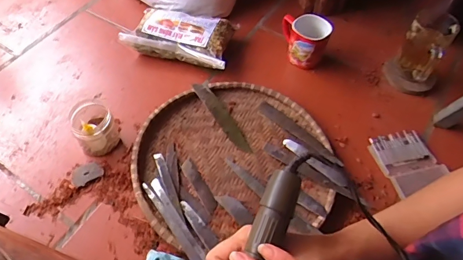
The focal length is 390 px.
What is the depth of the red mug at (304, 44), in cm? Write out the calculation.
Opposite edges: (307, 13), (307, 69)
Physical span: about 11.6 cm
Span in the image = 69 - 13 = 56 px
Depth = focal length * physical span / span in the image = 390 * 11.6 / 56 = 80.8 cm
